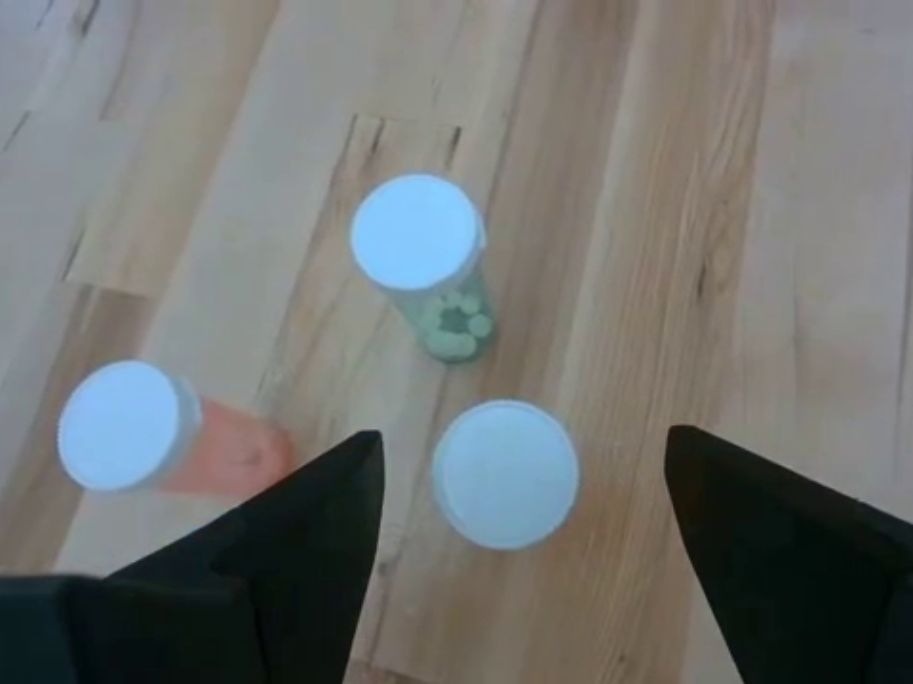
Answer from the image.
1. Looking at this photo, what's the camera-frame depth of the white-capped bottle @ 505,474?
~4.3 in.
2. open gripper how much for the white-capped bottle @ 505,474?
~1.0 in.
